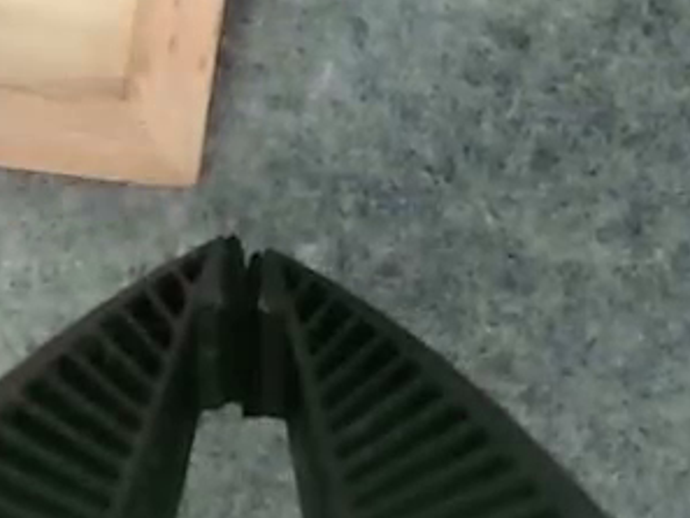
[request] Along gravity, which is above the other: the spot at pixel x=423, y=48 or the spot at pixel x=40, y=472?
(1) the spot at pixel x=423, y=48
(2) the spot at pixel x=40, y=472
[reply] 2
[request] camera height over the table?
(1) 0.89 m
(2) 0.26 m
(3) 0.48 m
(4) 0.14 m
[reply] 4
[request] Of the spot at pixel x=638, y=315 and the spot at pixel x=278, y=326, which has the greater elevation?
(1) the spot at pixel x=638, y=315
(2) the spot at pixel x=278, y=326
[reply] 2
